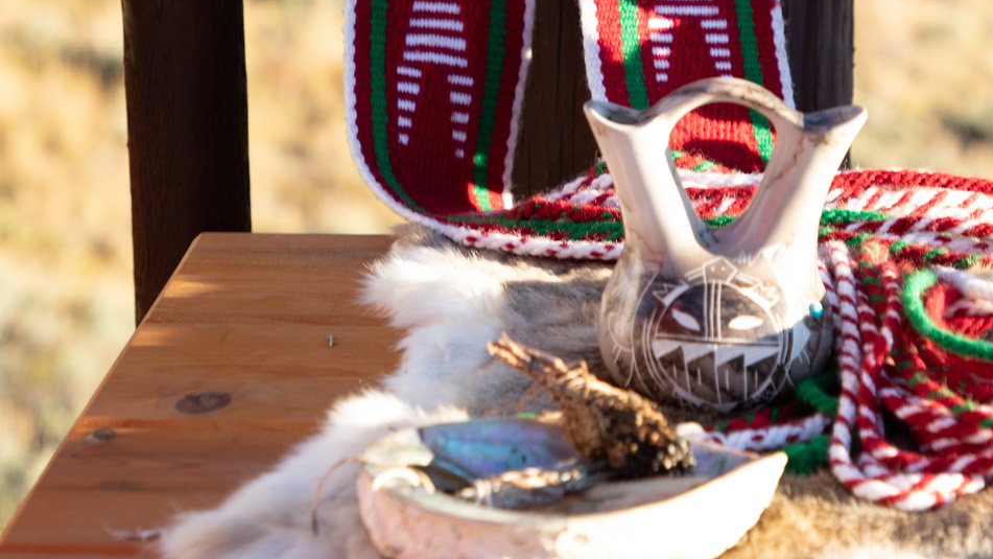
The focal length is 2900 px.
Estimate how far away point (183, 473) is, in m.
1.104
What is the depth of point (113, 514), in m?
1.080
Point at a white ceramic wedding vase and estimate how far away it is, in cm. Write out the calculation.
Location: (724, 271)
Opposite edges: (707, 413), (732, 78)
Size in pixels = sqrt((732 - 707)^2 + (413 - 78)^2) = 336 px
True size: about 12.8 cm
Depth = focal length * true size / size in pixels = 2900 * 12.8 / 336 = 110.5 cm
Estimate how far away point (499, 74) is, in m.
1.391
